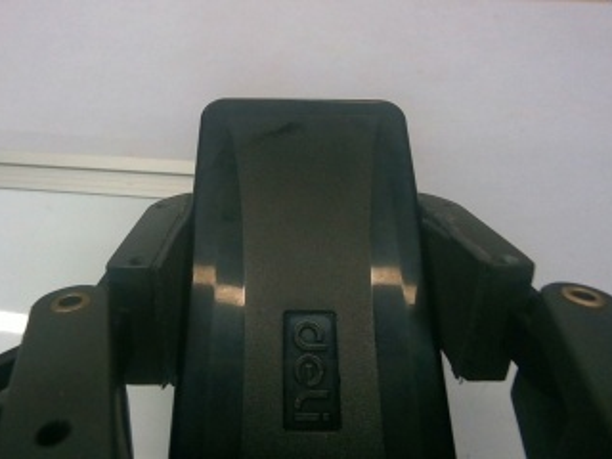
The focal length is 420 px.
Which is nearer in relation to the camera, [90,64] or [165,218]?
[165,218]

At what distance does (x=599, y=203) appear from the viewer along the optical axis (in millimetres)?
176

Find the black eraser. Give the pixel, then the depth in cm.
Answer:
(301, 249), 8.1 cm

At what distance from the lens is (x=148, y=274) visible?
6.6 centimetres

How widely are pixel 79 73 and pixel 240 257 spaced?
0.174 meters

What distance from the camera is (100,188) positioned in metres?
0.155

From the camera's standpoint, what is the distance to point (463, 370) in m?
0.078

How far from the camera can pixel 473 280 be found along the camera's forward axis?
0.244 feet

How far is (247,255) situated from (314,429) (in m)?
0.033

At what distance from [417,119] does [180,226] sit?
0.470ft

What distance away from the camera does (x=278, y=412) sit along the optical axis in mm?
69

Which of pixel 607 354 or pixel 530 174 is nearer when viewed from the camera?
pixel 607 354

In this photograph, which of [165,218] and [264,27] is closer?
[165,218]

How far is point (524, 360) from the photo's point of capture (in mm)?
72

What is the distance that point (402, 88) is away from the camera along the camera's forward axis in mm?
202

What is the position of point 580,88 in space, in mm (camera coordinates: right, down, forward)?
(130, -67, 209)

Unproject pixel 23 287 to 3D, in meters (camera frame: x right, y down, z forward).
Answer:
(-0.098, 0.020, 0.136)

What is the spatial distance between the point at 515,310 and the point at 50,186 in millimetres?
160
